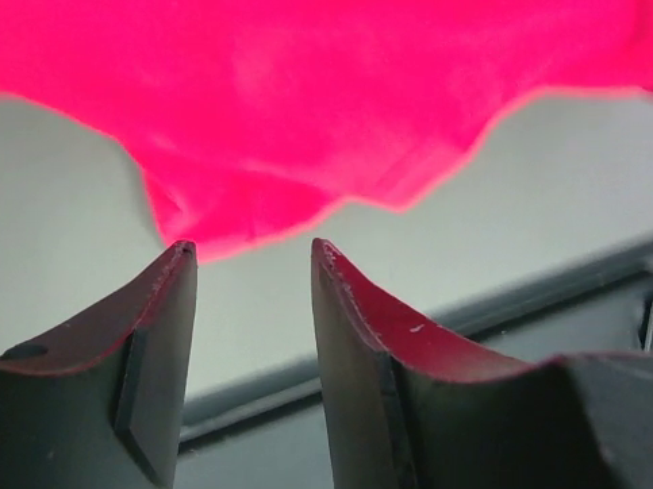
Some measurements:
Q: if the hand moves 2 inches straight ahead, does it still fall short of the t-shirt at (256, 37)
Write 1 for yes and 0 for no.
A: 1
